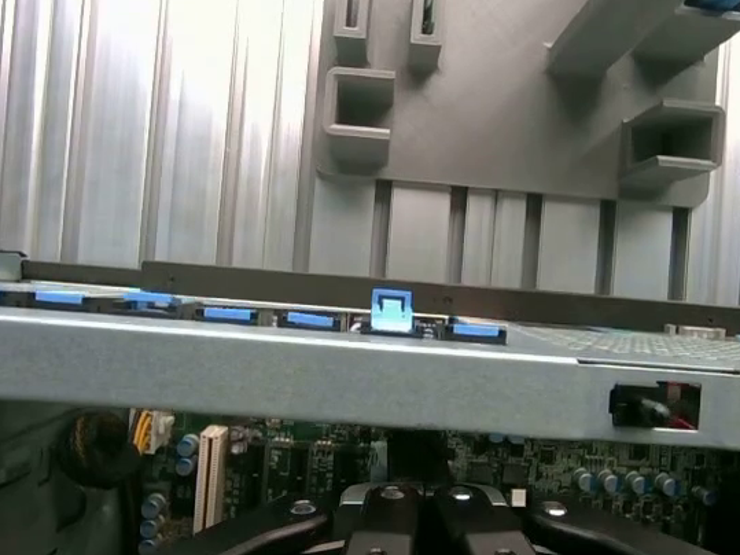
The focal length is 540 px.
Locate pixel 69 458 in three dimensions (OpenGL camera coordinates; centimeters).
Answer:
(-10.8, -6.5, -19.7)

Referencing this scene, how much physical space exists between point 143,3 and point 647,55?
10.39 inches

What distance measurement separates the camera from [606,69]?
0.269 metres

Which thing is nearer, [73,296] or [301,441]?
[73,296]

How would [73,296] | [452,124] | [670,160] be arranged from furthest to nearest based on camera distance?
[452,124] → [670,160] → [73,296]

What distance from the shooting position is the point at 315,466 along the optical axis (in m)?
0.260

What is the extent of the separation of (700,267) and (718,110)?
8.5 cm

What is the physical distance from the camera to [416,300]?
0.264m

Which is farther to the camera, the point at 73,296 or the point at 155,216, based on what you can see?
the point at 155,216

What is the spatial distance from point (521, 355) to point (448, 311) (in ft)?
0.503

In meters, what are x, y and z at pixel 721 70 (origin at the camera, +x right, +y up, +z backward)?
(0.190, 0.112, -0.283)

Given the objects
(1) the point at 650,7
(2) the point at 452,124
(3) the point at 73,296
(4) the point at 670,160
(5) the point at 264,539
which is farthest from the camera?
(2) the point at 452,124

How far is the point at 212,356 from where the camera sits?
0.111 metres

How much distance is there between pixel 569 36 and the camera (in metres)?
0.248

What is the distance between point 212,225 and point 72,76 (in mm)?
106

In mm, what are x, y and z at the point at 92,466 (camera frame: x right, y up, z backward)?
(-101, -69, -199)

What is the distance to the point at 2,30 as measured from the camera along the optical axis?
0.284 meters

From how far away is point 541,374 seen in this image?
0.110 metres

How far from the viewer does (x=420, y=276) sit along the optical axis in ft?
0.918

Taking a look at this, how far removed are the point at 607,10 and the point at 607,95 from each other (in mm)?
71

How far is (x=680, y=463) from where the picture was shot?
0.847 ft

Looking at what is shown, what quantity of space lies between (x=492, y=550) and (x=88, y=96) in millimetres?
293

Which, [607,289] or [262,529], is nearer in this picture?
[262,529]
